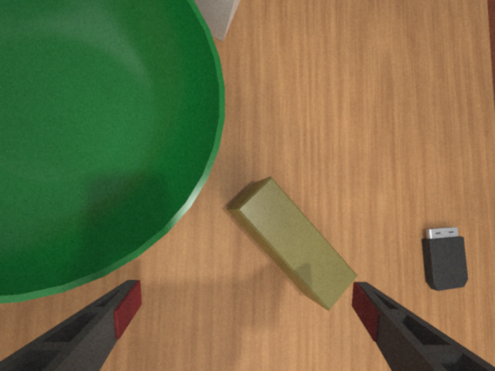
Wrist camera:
The bowl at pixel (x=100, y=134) closer than 5.5 cm to the fingertips?
no
how far do the fingers have to go forward to get to the block at pixel (x=293, y=242)
Answer in cm.
The block at pixel (x=293, y=242) is 4.0 cm ahead.
How far does the hand have to reach forward to get level with the plug in cm?
Looks like 9.1 cm.
If I want the jaws centered on the block at pixel (x=293, y=242) vertically in the wrist view, how far up or down do I go in cm?
Nudge it 0.7 cm up.
Robot self-check: advance 10 cm in gripper direction; still short of the surface at (x=112, y=90)?
no
Is the surface at (x=361, y=51) less than 39 cm from the gripper's fingertips?
yes
Find: distance between gripper tips and the surface at (x=39, y=48). Answer in cm.
It measures 17.6 cm.
